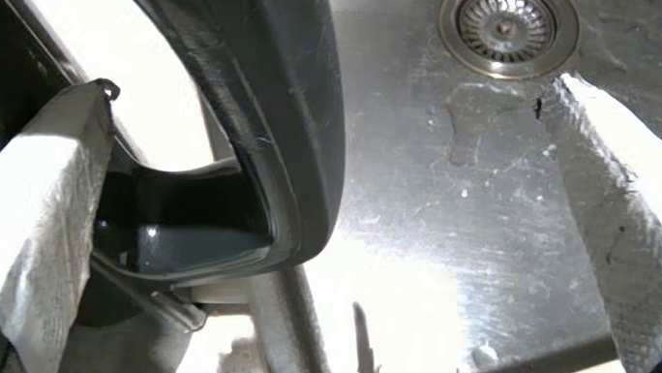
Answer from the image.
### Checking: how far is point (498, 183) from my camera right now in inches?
19.6

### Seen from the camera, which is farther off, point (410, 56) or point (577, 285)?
point (410, 56)

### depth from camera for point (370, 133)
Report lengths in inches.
20.1

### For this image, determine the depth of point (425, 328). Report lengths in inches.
17.9

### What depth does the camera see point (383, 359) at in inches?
17.5

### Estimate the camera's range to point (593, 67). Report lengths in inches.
21.0

